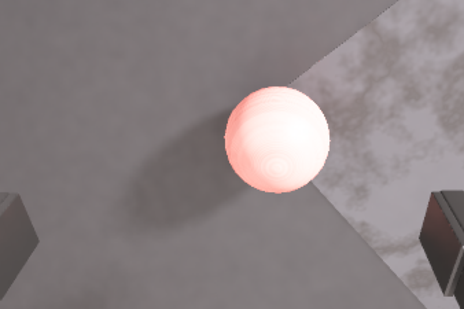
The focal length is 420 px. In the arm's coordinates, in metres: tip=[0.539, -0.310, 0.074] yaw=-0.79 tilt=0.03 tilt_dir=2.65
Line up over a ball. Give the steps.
Ball: pixel (276, 139)
Spot straight below the gripper: (242, 135)
Offset right in the picture ≈ 0.011 m
Offset up in the picture ≈ 0.001 m
Picture right, in the arm's axes = (cos(yaw), sin(yaw)) = (cos(-0.79), sin(-0.79)) = (0.704, -0.710)
Picture up, in the arm's axes = (-sin(yaw), cos(yaw)) = (0.710, 0.704)
Move = offset right * picture right + offset up * picture up = 0.011 * (0.704, -0.710) + 0.001 * (0.710, 0.704) = (0.008, -0.007) m
New position = tip + move = (0.539, -0.310) + (0.008, -0.007) = (0.547, -0.317) m
Length of the move = sqrt(0.008^2 + (-0.007)^2) = 0.011 m
Already lined up (within 0.02 m)? 0.011 < 0.02, so yes
